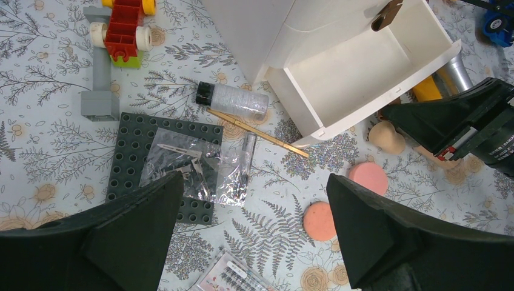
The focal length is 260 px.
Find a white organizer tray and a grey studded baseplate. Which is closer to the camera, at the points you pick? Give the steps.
White organizer tray: pixel (333, 88), depth ≈ 39.4 cm
Grey studded baseplate: pixel (140, 125), depth ≈ 32.0 cm
Depths: 32.0 < 39.4
Answer: grey studded baseplate
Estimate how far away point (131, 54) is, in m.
0.31
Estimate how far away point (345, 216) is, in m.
0.12
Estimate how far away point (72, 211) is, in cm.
30.3
